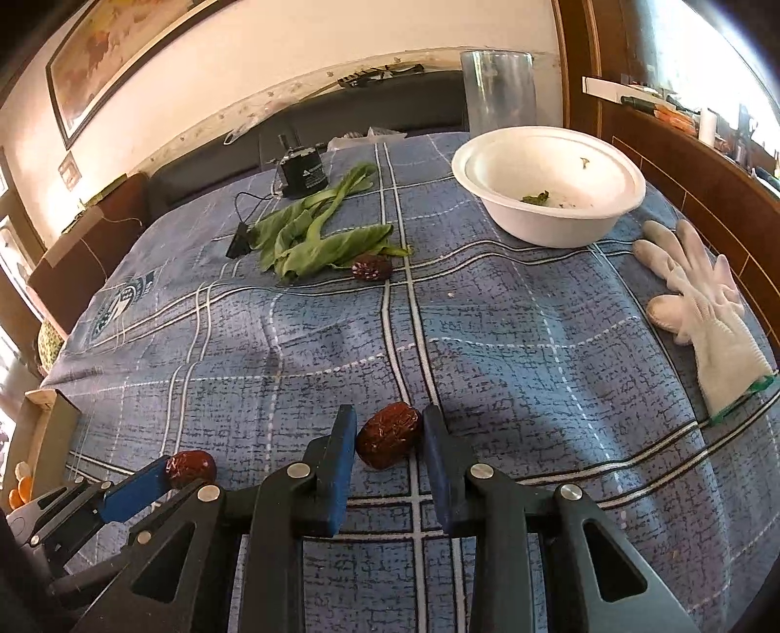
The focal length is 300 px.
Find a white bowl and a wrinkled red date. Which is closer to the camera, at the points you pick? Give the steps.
White bowl: pixel (549, 195), depth: about 20.9 cm
Wrinkled red date: pixel (389, 435), depth: about 11.2 cm
Depths: 11.2 < 20.9
Closer: wrinkled red date
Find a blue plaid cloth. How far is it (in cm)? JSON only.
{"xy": [512, 341], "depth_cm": 13.6}
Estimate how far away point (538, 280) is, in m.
0.17
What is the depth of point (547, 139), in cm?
19.6
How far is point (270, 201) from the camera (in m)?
0.35
